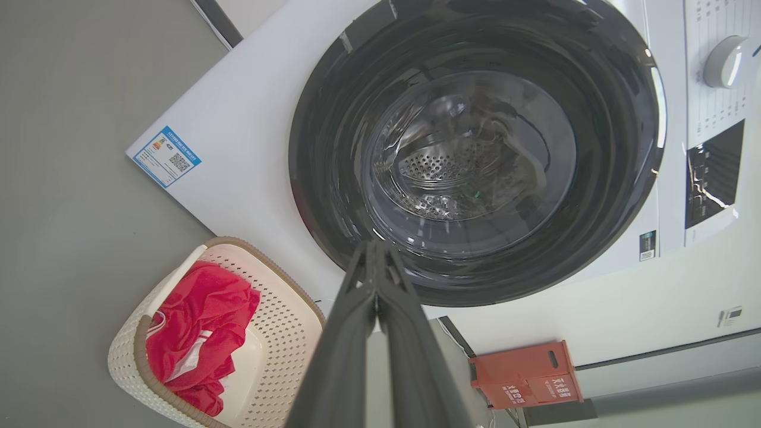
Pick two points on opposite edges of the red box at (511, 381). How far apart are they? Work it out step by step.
Real span ≈ 48.0 cm
Endpoints: (477, 388), (574, 370)
Span in the image = √((574 - 477)² + (388 - 370)²) = 99 px
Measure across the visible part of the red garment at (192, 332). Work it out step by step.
Real span ≈ 10.7 cm
Endpoints: (165, 323), (237, 348)
Span in the image = √((237 - 165)² + (348 - 323)²) = 76 px
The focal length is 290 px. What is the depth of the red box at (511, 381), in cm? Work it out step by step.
Depth = focal length · real span / span in the image = 290 · 48.0 / 99 = 140.6 cm
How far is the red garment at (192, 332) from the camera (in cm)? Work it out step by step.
Depth = focal length · real span / span in the image = 290 · 10.7 / 76 = 40.8 cm
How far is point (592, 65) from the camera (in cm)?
29.9
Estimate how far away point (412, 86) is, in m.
0.355
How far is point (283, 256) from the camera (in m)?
0.559
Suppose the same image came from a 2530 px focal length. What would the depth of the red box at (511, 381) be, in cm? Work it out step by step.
Depth = focal length · real span / span in the image = 2530 · 48.0 / 99 = 1226.7 cm
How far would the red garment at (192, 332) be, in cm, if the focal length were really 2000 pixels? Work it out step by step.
Depth = focal length · real span / span in the image = 2000 · 10.7 / 76 = 281.6 cm
